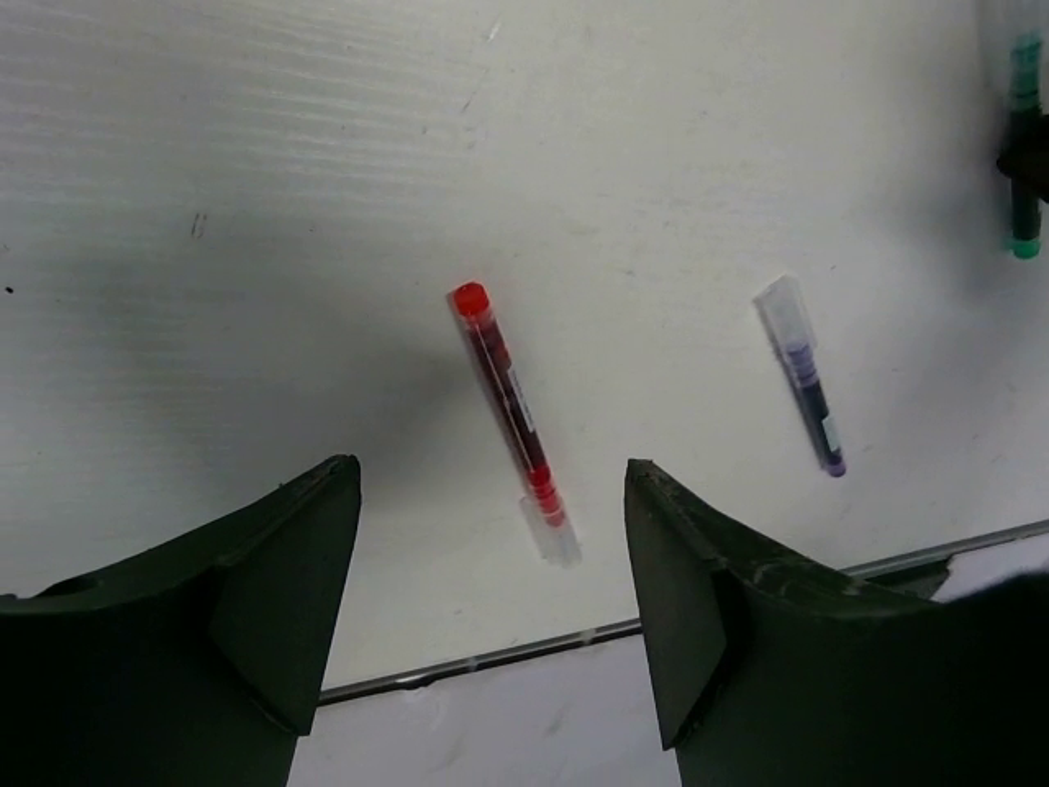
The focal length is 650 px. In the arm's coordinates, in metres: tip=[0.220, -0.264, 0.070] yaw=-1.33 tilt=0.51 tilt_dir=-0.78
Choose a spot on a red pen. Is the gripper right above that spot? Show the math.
Red pen: pixel (471, 302)
Spot straight below the gripper: (412, 353)
Error right in the picture ≈ 0.016 m
Error up in the picture ≈ 0.017 m
Picture right, in the arm's axes = (cos(yaw), sin(yaw)) = (cos(-1.33), sin(-1.33)) = (0.238, -0.971)
Picture up, in the arm's axes = (-sin(yaw), cos(yaw)) = (0.971, 0.238)
Move = error right · picture right + error up · picture up = 0.016 · (0.238, -0.971) + 0.017 · (0.971, 0.238) = (0.020, -0.011) m
Target = tip + move = (0.220, -0.264) + (0.020, -0.011) = (0.240, -0.275) m
Length of the move = √(0.020² + (-0.011)²) = 0.023 m
Lined up (within 0.02 m)? 0.023 ≥ 0.02, so no
